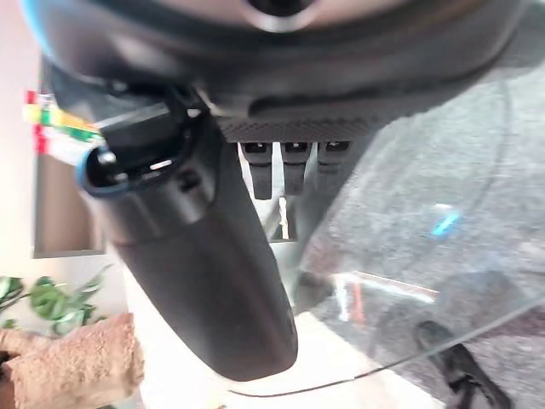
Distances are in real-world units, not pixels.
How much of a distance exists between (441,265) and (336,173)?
1.945ft

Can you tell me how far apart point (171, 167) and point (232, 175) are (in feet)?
0.068

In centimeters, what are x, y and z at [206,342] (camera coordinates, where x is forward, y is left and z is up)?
(9.1, 2.3, -4.6)

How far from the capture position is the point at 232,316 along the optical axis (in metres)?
0.088

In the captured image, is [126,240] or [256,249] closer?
[126,240]

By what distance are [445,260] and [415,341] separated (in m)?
0.202

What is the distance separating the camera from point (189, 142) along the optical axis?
0.061m

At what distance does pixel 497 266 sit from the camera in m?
0.503

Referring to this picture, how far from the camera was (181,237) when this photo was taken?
2.60 inches

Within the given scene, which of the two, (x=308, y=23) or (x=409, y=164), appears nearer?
(x=308, y=23)

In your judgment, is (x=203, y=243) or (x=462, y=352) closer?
(x=203, y=243)

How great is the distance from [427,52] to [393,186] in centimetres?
69.7

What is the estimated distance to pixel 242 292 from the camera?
8.6 centimetres

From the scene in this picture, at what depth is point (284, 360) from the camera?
0.384 ft

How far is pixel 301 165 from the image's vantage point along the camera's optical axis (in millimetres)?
121

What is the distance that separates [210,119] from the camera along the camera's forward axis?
67 millimetres

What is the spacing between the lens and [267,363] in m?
0.110

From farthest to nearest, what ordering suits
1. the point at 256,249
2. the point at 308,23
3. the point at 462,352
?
the point at 462,352 → the point at 256,249 → the point at 308,23

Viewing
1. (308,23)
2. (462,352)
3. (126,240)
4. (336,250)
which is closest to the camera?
(308,23)

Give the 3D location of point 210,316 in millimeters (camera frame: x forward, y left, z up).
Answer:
(84, 19, -34)

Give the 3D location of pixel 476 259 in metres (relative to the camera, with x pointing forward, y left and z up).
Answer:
(0.533, -0.431, -0.101)

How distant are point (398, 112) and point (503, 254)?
0.623m
